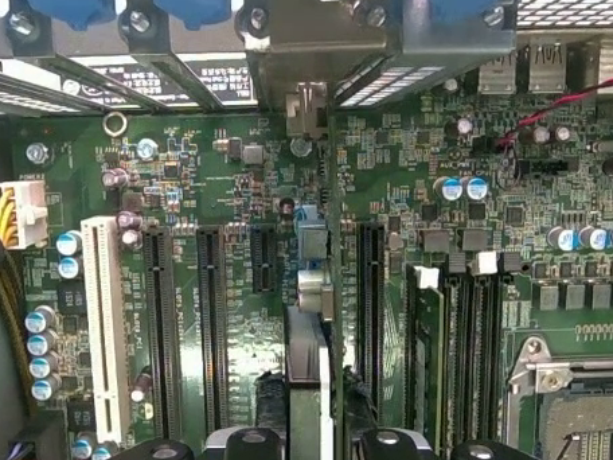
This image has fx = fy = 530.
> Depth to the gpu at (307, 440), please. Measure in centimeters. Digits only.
12.5
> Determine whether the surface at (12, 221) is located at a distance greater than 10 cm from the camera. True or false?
True
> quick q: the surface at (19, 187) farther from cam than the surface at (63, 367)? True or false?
False
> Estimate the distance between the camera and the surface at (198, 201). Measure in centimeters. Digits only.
20.1
